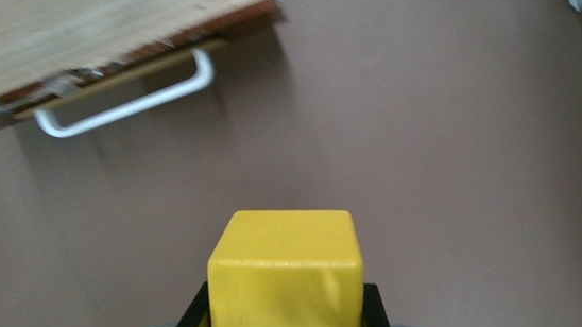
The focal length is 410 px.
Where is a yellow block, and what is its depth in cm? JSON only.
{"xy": [286, 269], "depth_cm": 13.0}
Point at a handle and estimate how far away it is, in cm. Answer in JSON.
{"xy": [203, 78], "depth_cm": 36.5}
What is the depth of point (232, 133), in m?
0.512
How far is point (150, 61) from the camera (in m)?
0.344
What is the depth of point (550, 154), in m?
0.501
